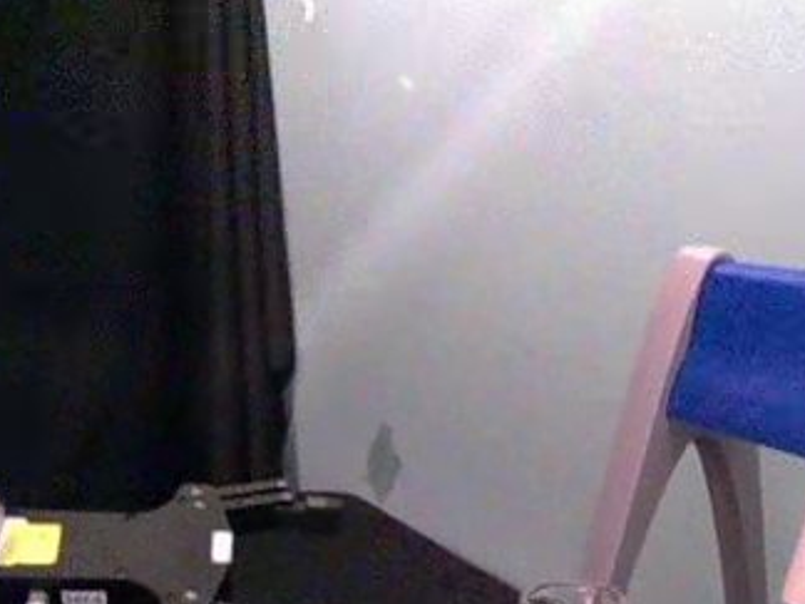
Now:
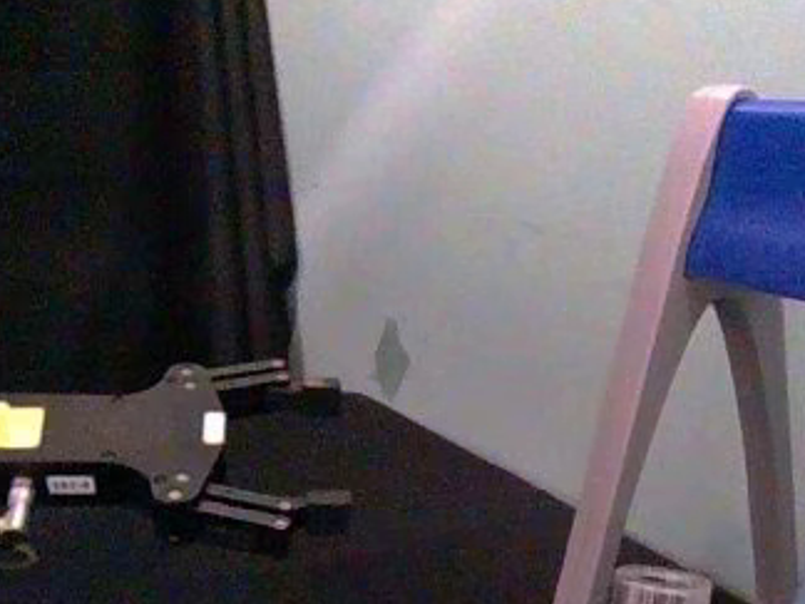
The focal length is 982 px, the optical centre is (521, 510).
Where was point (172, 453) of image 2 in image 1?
[182, 571]
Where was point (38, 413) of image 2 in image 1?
[55, 530]
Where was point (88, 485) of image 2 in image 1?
[100, 600]
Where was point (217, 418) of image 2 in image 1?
[225, 537]
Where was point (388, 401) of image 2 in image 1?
[380, 503]
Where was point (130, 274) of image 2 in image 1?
[133, 376]
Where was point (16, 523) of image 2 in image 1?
out of view
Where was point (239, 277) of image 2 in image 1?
[239, 380]
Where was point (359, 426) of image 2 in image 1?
[351, 529]
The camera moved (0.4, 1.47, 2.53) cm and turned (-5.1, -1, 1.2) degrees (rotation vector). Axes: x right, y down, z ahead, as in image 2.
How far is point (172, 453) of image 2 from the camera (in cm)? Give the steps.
Same point in image 1: (182, 571)
Lens distortion: small
With the camera's turn undone = (182, 571) rotated by (5.1, 1, -1.2) degrees = (202, 490)
Disparity in y = 490 - 453 = 37 px
Pixels from centre = 490 - 510 = -20 px
Depth = (focal length * move down - pixels from centre * move ahead) / disparity = (982 * 1.47 - (-20) * 2.53) / 37 = (1443.54 - (-50.6)) / 37 = 1494.14 / 37 = 40.4 cm
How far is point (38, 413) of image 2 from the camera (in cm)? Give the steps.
Same point in image 1: (55, 530)
Lens distortion: small
With the camera's turn undone = (55, 530) rotated by (5.1, 1, -1.2) degrees = (75, 452)
Disparity in y = 452 - 413 = 39 px
Pixels from centre = 452 - 510 = -58 px
Depth = (focal length * move down - pixels from centre * move ahead) / disparity = (982 * 1.47 - (-58) * 2.53) / 39 = (1443.54 - (-146.74)) / 39 = 1590.28 / 39 = 40.8 cm
